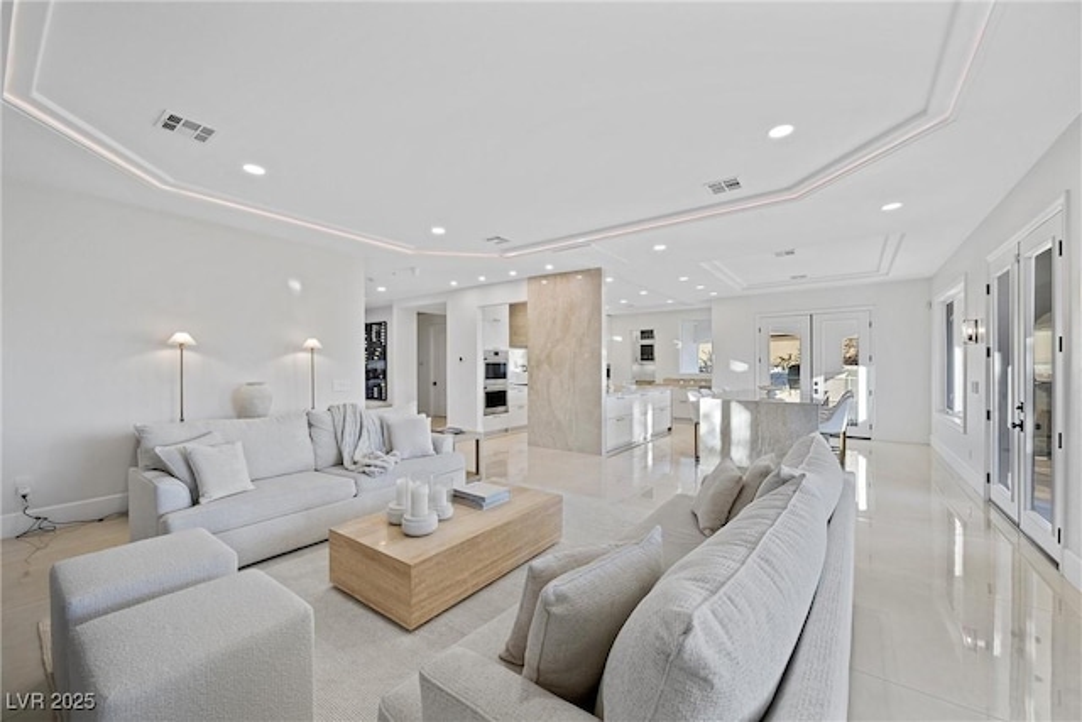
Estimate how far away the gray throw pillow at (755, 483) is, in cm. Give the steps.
Edges: (775, 455), (728, 521)
Real size ≈ 41.3 cm
Size in pixels = √((775 - 728)² + (521 - 455)²) = 81 px
Focal length ≈ 460 px
Depth = focal length × real size / size in pixels = 460 × 41.3 / 81 = 234.5 cm
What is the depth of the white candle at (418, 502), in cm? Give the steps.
Edges: (420, 481), (418, 517)
Real size ≈ 19.9 cm
Size in pixels = √((420 - 418)² + (517 - 481)²) = 36 px
Depth = focal length × real size / size in pixels = 460 × 19.9 / 36 = 254.3 cm
